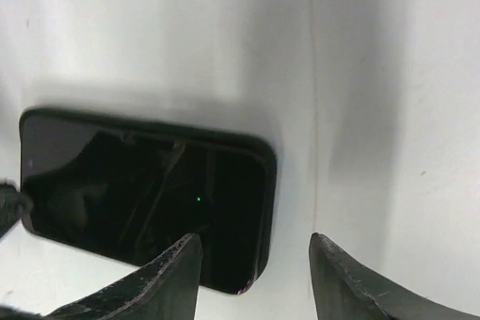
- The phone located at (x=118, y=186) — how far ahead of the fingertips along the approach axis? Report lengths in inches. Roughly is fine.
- About 2 inches
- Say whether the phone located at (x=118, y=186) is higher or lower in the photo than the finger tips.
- Higher
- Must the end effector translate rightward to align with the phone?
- No
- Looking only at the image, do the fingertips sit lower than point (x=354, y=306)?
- No
